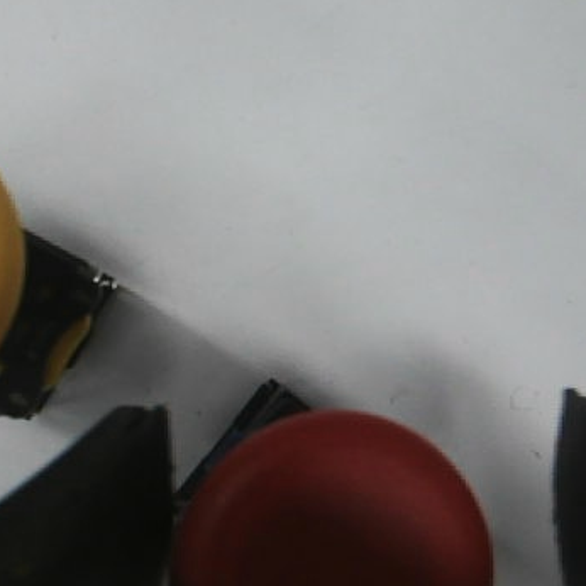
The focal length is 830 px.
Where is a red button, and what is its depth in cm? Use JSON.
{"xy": [332, 552], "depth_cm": 9.7}
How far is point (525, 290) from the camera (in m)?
0.185
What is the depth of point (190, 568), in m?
0.096
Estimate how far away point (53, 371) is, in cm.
13.4
